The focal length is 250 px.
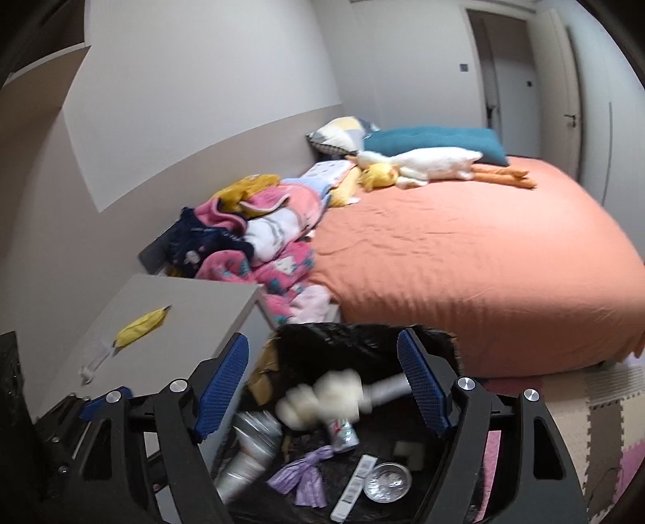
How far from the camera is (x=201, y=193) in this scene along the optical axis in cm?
82.5

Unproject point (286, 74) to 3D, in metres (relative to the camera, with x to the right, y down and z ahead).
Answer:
(-0.249, -1.340, 1.291)

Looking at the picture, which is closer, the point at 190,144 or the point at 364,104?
the point at 190,144

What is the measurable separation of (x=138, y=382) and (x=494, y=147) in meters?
2.05

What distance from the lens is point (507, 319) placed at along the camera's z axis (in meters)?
0.59

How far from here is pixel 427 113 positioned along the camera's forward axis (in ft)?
6.82

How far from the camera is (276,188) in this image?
2.963 feet

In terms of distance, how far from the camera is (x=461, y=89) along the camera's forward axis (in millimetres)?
1776

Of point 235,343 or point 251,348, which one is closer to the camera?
point 235,343

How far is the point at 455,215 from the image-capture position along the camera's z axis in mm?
937

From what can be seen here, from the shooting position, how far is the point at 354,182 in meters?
1.38

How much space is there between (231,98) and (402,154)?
3.359ft

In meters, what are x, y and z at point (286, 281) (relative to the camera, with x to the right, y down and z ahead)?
(-0.106, 0.030, 0.711)

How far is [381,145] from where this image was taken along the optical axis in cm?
157.1

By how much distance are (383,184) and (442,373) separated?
1329 millimetres

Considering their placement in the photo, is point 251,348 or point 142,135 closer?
point 251,348

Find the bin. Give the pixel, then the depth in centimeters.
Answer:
[363,339], 39.8 centimeters

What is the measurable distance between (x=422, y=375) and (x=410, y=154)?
1.51 meters
